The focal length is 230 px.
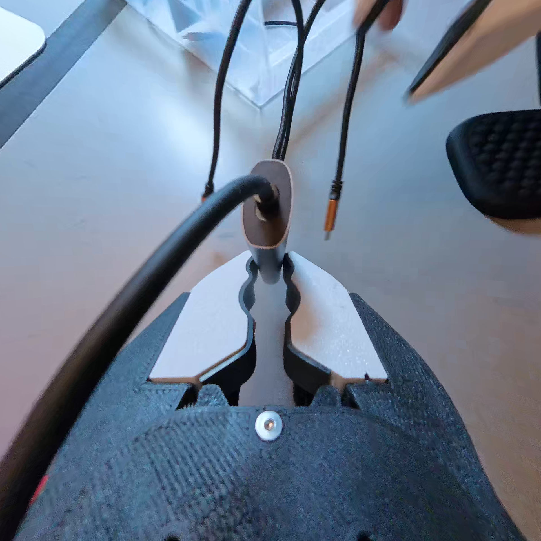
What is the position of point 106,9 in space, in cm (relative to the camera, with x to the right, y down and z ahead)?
(-20.3, -32.3, 28.1)

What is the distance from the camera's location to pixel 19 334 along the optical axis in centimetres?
18.3

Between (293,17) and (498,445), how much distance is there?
515 millimetres

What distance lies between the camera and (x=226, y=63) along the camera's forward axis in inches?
8.19

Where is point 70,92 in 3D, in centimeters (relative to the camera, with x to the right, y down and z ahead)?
(-21.8, -19.3, 24.6)

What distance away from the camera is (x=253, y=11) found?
17.4 centimetres

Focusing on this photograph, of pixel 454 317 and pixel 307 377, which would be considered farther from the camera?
pixel 454 317

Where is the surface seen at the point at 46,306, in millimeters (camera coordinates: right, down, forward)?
(-188, 30, 190)

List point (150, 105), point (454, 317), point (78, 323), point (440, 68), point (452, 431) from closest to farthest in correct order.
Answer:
point (452, 431), point (440, 68), point (78, 323), point (454, 317), point (150, 105)

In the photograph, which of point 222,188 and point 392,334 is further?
point 392,334

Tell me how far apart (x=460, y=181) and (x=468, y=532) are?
12.07 inches

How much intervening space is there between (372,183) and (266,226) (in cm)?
22.0

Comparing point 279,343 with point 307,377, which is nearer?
point 307,377

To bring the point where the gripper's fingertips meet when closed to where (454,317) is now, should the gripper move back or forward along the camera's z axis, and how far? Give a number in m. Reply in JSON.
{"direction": "forward", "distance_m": 0.067}

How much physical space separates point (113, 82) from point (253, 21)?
17.8cm

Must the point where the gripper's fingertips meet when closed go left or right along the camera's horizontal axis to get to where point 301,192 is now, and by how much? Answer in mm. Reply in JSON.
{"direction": "right", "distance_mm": 33}

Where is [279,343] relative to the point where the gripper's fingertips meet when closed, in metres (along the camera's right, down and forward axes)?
(0.008, 0.072, 0.051)

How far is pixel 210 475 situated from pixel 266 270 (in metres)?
0.078

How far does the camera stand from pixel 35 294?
19.2 centimetres

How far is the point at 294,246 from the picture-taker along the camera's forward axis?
0.219 m

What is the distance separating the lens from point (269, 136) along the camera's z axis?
250 mm

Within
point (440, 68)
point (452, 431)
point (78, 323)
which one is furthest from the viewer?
point (78, 323)

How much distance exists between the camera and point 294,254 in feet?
0.398

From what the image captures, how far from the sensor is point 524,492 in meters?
0.178

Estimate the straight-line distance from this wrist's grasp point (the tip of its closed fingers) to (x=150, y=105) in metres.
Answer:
0.241

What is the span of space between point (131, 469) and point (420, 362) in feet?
0.252

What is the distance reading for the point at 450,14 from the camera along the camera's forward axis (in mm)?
323
